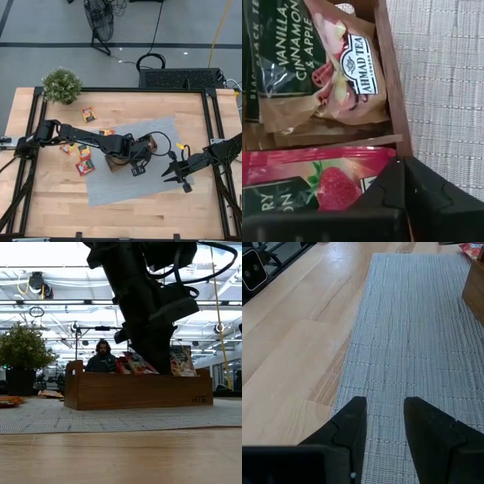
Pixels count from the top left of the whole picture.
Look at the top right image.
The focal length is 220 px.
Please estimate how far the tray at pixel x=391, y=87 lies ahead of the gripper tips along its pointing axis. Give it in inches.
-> 0.5in.
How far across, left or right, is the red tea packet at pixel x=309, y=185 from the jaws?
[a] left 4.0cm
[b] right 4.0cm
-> [a]
